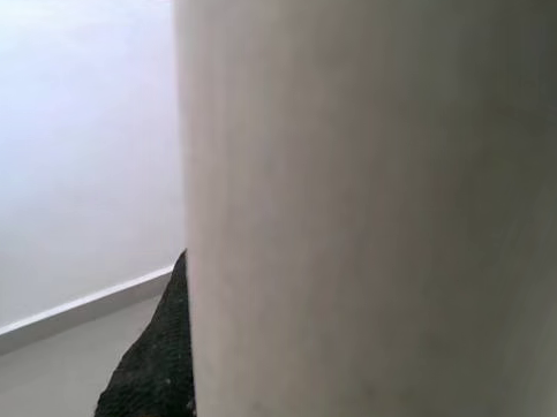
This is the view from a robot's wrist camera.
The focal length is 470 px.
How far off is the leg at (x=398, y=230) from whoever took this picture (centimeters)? 5.9 cm.
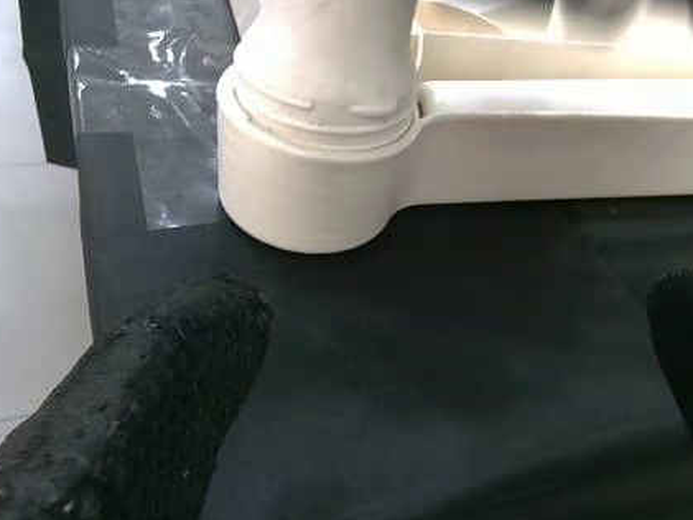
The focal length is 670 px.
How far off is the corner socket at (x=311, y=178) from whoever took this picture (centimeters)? 22.0 cm.
